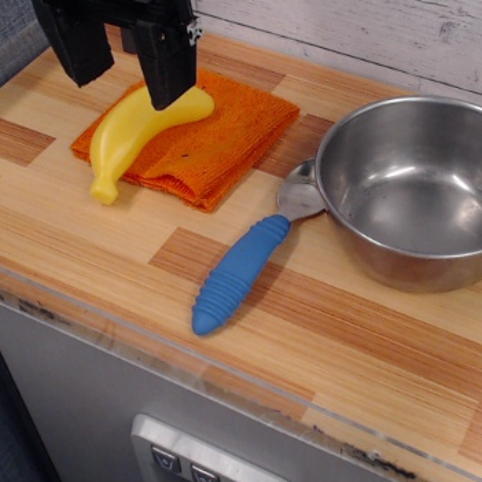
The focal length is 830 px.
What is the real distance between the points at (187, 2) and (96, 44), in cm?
7.7
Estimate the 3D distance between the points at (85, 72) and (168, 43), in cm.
7.6
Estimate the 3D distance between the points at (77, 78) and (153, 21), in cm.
8.1
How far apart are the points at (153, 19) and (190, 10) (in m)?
0.021
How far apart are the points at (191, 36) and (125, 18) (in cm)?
3.7
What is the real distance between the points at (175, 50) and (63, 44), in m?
0.069
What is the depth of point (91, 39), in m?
0.430
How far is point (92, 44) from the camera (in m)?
0.432
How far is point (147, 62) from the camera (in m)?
0.385
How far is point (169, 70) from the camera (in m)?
0.386
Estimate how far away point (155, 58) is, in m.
0.379
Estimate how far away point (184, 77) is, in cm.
40.9
